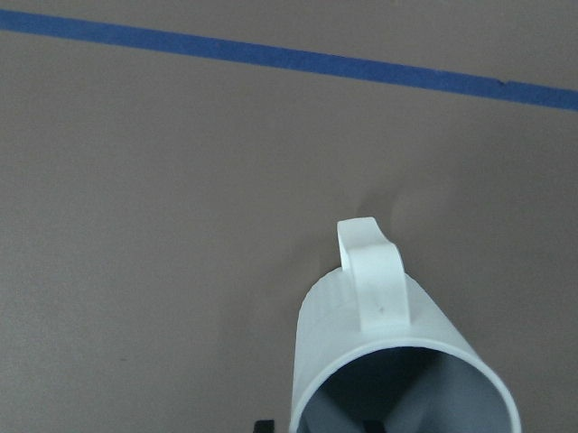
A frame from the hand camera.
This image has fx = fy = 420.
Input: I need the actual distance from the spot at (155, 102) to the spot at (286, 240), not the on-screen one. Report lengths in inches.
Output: 4.0 in
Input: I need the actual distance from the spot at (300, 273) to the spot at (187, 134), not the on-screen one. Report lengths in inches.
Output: 3.8 in
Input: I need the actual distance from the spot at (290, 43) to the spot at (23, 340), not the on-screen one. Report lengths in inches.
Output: 9.0 in
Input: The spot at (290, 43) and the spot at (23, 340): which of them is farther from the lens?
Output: The spot at (23, 340)
